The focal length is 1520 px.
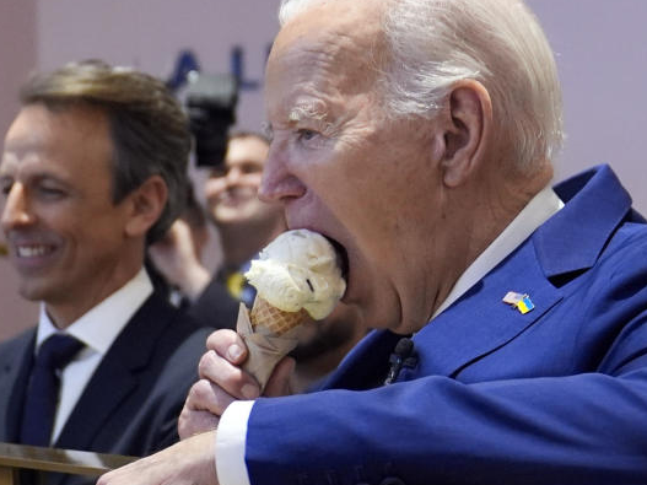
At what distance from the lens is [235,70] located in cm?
513

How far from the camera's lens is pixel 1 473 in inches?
60.1

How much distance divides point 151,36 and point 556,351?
4228 millimetres

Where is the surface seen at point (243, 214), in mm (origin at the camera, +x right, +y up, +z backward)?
(-202, 71, -3847)

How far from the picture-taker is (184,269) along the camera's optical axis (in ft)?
12.4

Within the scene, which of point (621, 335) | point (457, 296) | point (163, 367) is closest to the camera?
point (621, 335)

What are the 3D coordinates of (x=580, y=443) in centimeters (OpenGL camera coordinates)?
(18, -14, -109)

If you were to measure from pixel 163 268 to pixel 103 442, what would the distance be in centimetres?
162

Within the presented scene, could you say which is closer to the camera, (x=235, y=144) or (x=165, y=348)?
(x=165, y=348)

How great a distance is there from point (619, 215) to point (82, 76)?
1325 millimetres

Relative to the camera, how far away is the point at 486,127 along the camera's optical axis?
150cm

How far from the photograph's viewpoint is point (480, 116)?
4.93 feet

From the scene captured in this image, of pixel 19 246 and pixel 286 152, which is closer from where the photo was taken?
pixel 286 152

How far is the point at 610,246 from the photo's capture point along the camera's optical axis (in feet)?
4.70

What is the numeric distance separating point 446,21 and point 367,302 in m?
0.29

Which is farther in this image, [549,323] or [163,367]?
[163,367]

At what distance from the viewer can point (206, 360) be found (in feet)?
4.73

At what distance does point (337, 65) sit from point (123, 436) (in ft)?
2.81

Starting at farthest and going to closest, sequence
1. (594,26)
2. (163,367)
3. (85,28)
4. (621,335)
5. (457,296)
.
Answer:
(85,28) → (594,26) → (163,367) → (457,296) → (621,335)

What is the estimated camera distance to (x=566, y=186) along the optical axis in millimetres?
1632

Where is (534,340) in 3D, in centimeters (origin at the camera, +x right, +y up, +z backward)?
(19, -9, -137)

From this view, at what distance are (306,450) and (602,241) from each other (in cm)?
45

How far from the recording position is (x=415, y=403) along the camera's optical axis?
111 centimetres
